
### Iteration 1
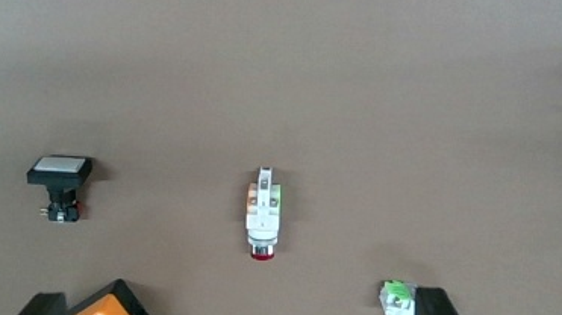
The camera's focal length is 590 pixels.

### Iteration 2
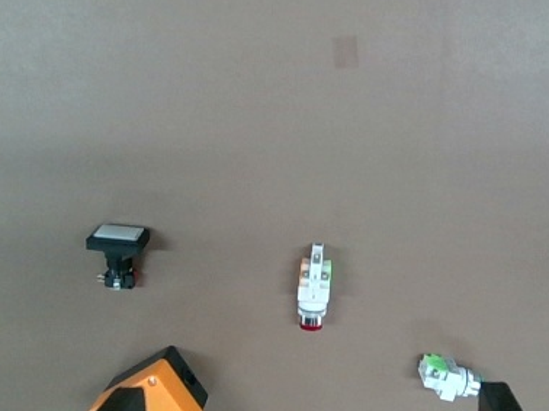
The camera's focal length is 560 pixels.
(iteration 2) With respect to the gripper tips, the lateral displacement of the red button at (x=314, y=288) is 26 mm left.
